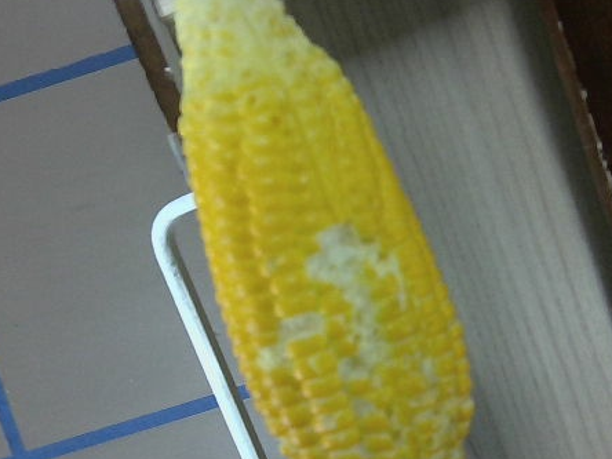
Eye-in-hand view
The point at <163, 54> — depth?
Around 23.8 cm.
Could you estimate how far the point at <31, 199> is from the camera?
Around 43.4 cm.
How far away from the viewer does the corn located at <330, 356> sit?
Close to 12.0 cm.
